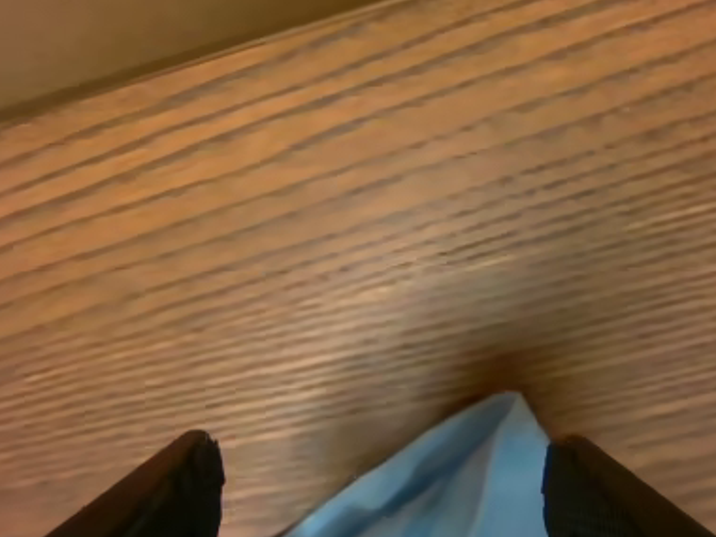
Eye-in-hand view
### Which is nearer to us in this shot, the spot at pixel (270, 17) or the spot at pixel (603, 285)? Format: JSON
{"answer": "spot at pixel (603, 285)"}

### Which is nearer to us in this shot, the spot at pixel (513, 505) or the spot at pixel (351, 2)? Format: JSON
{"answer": "spot at pixel (513, 505)"}

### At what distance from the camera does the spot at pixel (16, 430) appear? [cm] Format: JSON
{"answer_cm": 18}

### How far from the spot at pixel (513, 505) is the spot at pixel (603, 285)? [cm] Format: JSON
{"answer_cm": 6}

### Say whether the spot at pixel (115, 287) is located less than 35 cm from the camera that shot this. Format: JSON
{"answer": true}

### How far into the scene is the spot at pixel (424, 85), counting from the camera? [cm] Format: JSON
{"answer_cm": 17}

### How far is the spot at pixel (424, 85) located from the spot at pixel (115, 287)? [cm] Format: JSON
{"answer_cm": 11}

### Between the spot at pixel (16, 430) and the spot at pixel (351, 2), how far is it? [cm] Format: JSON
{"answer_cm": 16}

